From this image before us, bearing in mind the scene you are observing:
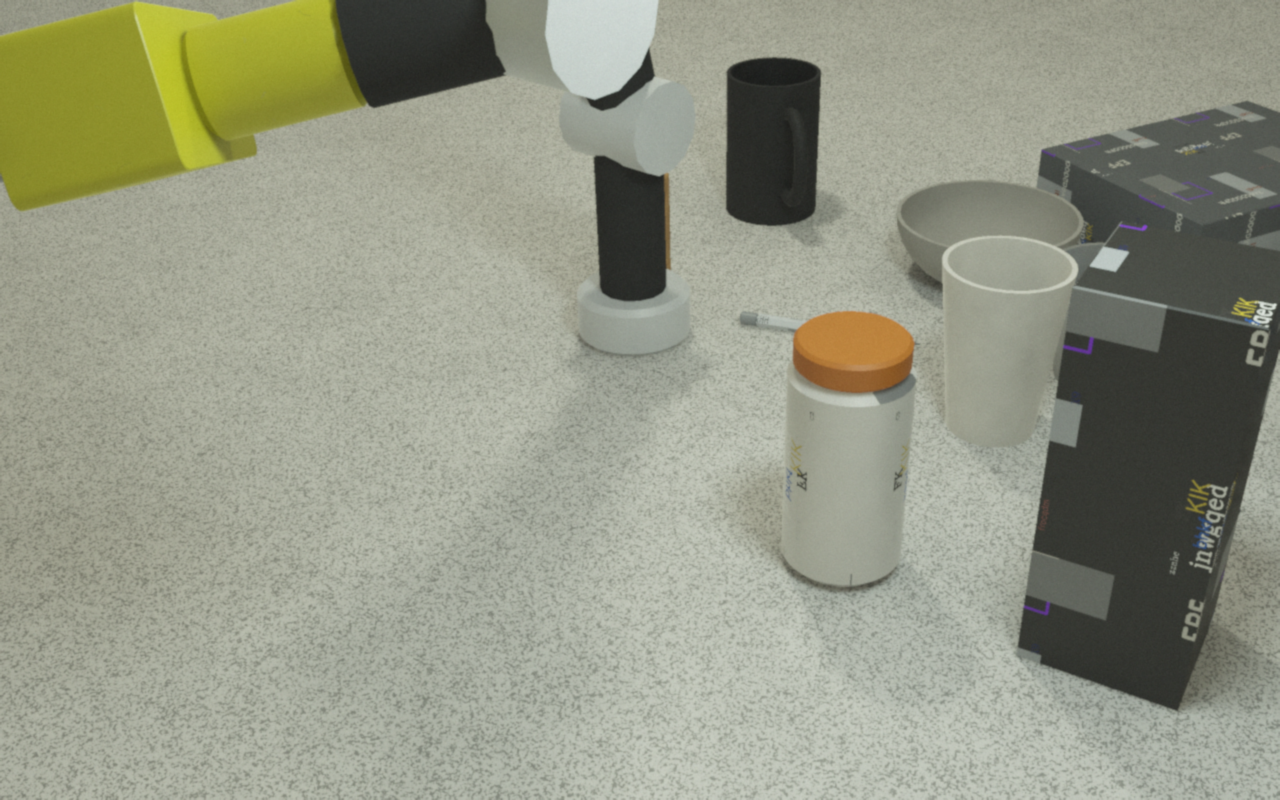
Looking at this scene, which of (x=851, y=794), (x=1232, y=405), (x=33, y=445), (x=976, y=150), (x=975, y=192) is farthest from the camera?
(x=976, y=150)

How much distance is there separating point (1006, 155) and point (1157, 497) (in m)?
0.681

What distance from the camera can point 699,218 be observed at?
109.9cm

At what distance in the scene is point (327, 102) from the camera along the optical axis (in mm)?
493

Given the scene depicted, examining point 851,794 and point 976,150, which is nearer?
point 851,794

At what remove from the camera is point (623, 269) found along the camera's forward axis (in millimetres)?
890

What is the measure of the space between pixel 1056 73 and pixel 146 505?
3.293ft

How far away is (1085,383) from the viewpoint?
1.856 feet

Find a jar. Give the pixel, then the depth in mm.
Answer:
(847,447), 648 mm

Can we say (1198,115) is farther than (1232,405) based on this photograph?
Yes

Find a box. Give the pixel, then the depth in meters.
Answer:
(1177, 176), 0.984 meters

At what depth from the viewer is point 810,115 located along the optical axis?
1.047m

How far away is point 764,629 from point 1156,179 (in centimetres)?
51.4

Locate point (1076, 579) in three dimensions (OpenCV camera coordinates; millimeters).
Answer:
(196, 81, 613)

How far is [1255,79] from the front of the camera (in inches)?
53.00

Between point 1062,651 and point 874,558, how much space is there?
0.331 feet

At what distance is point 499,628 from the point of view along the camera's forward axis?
2.230ft

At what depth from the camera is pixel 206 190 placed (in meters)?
1.179

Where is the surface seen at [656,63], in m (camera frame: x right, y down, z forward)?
(0.017, -0.356, 1.444)
